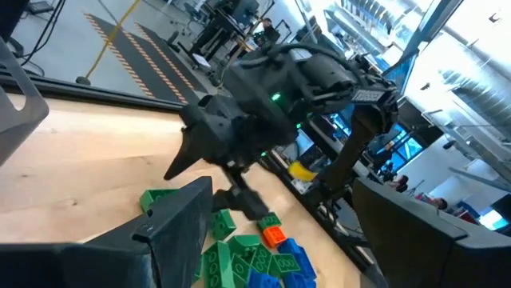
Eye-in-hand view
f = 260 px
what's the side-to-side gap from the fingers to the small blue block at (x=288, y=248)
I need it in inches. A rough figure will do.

2in to the right

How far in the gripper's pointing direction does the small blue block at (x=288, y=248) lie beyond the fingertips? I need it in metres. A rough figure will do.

0.29m

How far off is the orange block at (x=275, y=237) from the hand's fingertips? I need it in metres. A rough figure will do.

0.40m

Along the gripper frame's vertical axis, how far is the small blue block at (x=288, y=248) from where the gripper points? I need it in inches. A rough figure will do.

11in down

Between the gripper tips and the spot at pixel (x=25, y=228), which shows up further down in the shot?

the spot at pixel (x=25, y=228)

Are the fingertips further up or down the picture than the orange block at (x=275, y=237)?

up

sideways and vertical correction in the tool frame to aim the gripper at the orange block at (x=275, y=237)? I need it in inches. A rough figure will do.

1in to the right, 10in down

